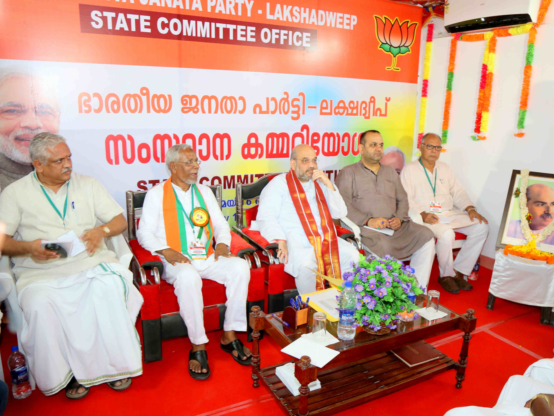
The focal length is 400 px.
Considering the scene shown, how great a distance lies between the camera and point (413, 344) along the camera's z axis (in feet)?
10.2

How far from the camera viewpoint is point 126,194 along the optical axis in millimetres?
3541

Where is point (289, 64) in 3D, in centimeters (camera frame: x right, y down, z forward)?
(13, -157, 441)

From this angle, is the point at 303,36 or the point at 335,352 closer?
the point at 335,352

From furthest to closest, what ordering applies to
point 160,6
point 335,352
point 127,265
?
point 160,6
point 127,265
point 335,352

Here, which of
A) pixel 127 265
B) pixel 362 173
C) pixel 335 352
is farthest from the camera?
pixel 362 173

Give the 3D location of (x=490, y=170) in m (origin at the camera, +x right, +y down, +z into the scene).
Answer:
(2.64, -0.46, 4.97)

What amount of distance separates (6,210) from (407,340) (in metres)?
2.82

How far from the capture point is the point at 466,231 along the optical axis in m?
4.64

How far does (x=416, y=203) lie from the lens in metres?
4.76

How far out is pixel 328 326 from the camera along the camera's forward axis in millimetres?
2613

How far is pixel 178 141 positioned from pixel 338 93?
2023 millimetres

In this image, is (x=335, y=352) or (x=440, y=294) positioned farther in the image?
(x=440, y=294)

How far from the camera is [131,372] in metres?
2.75

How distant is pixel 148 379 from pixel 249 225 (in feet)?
5.73

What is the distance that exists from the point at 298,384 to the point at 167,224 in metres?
1.66

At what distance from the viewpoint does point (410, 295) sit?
2694mm

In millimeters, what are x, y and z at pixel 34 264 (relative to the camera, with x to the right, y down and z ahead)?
(-1675, 392, 2797)

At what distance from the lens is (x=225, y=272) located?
3198mm

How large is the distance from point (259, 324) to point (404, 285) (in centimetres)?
96

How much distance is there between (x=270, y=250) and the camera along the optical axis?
348cm

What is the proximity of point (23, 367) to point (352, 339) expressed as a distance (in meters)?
2.15
